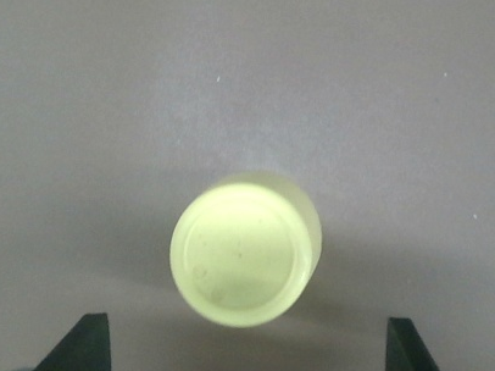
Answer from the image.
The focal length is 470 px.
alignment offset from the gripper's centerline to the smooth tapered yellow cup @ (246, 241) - Left by 0.3 cm / up by 2.6 cm.
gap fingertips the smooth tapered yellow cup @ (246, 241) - 3.3 cm.
